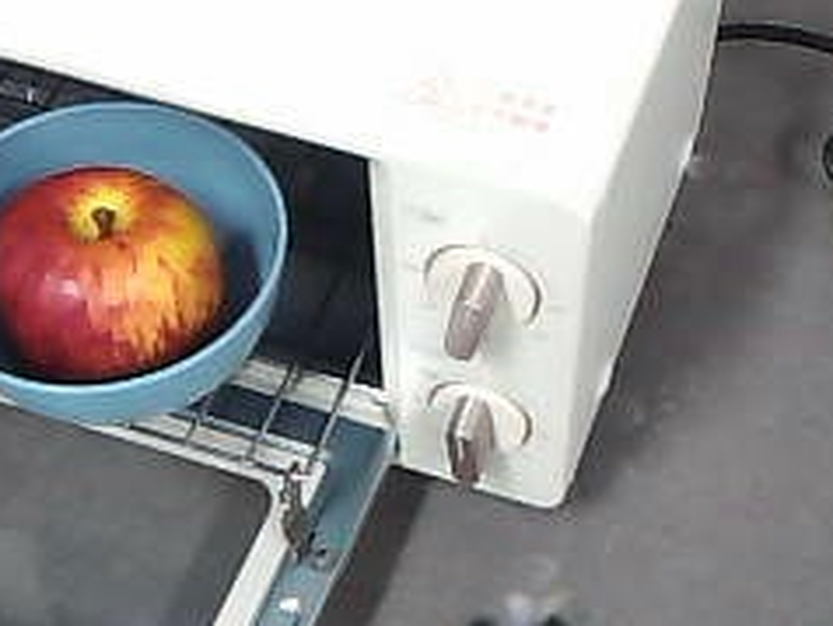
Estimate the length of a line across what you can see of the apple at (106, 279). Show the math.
Real size ≈ 6.9 cm
Edge pixels: (106, 169), (106, 379)
Apparent size = 379 - 169 = 210 px
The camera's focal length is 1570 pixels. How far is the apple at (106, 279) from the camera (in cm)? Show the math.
Depth = focal length · real size / apparent size = 1570 · 6.9 / 210 = 51.6 cm
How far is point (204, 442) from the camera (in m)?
0.59
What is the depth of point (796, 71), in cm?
77.2
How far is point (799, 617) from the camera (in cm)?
60.0
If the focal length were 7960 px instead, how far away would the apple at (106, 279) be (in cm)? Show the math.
Depth = focal length · real size / apparent size = 7960 · 6.9 / 210 = 261.5 cm
